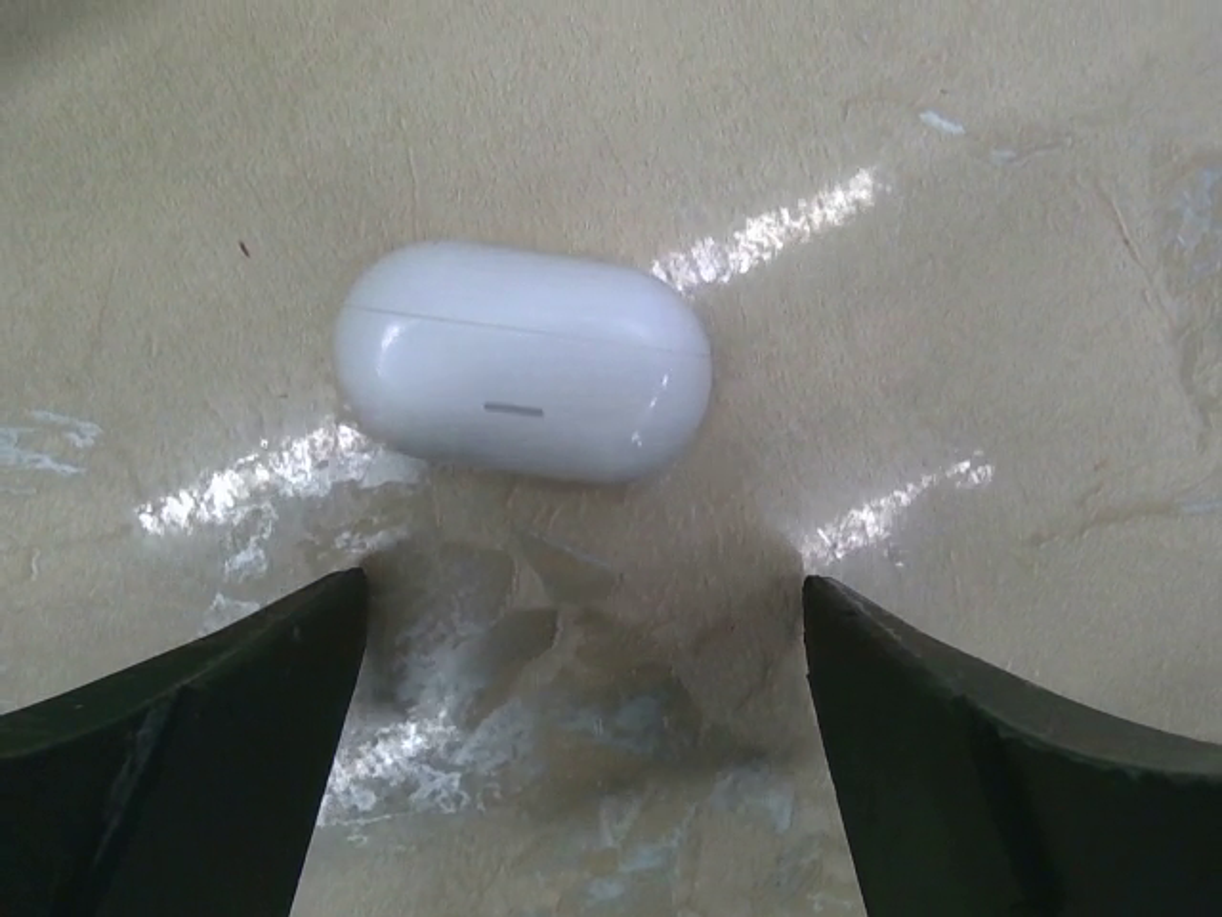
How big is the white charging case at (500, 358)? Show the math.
True size ≈ 6.5 cm
Endpoints: (337, 336), (708, 387)
Size in pixels = √((708 − 337)² + (387 − 336)²) = 374 px
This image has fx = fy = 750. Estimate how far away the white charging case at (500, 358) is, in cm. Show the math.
Depth = focal length × true size ÷ size in pixels = 750 × 6.5 ÷ 374 = 13.0 cm
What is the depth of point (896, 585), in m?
0.16
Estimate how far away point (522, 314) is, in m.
0.12
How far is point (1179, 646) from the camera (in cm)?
16.2
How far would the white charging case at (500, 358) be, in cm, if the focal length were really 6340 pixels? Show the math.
Depth = focal length × true size ÷ size in pixels = 6340 × 6.5 ÷ 374 = 110.2 cm
